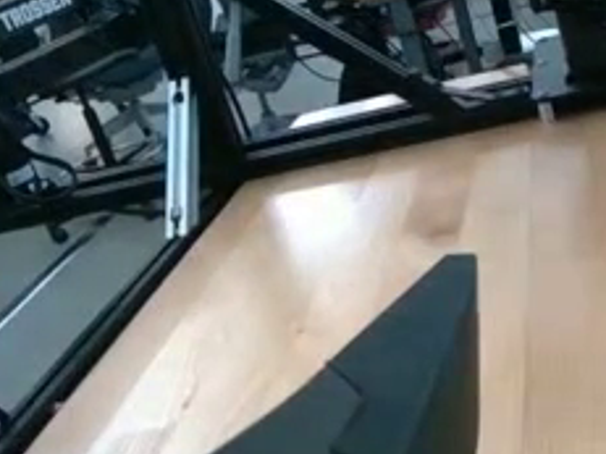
The camera is separated from the spot at pixel (371, 250) by 23.7 inches.
In camera coordinates, the spot at pixel (562, 6) has a depth of 27.6 inches.
Measured from the camera, the spot at pixel (284, 444) is 2.5 inches away.
In this image, the depth of the spot at pixel (570, 22) is roughly 27.9 inches.
Comparing how far the spot at pixel (505, 447) and the spot at pixel (505, 339) are from the camera, the farther is the spot at pixel (505, 339).
Along the camera's viewing axis, the spot at pixel (570, 387) is 15.2 inches out.
